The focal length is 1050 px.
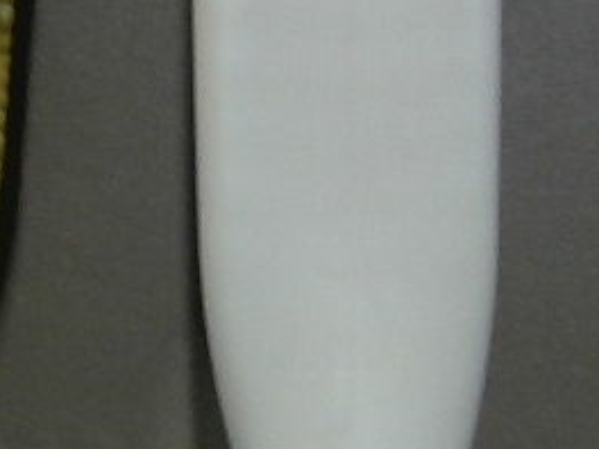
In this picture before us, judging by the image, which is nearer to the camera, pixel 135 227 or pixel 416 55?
pixel 416 55

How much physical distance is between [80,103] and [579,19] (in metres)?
0.09

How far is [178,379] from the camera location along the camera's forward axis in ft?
0.63

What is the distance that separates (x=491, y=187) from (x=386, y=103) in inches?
0.64

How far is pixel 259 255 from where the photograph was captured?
114 millimetres

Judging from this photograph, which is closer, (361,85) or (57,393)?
(361,85)

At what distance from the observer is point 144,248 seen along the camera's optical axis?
0.19 m

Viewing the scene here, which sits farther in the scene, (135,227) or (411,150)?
(135,227)

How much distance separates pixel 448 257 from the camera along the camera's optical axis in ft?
0.38

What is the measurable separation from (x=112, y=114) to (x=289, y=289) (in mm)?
88

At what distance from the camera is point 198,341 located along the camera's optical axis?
0.19 meters

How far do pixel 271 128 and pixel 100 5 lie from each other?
8.9cm

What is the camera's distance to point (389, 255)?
0.370 ft

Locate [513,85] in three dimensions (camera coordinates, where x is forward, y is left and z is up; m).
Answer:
(0.183, -0.037, 0.024)

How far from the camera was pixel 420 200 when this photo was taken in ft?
0.37

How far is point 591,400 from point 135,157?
0.09m

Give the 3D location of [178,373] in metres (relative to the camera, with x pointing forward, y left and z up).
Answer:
(0.192, 0.022, -0.027)

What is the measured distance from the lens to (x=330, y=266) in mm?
113

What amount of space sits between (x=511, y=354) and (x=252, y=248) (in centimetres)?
8.5

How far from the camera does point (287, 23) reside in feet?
0.36

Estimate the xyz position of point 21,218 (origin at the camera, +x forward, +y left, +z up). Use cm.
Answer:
(19.3, 5.2, 0.1)
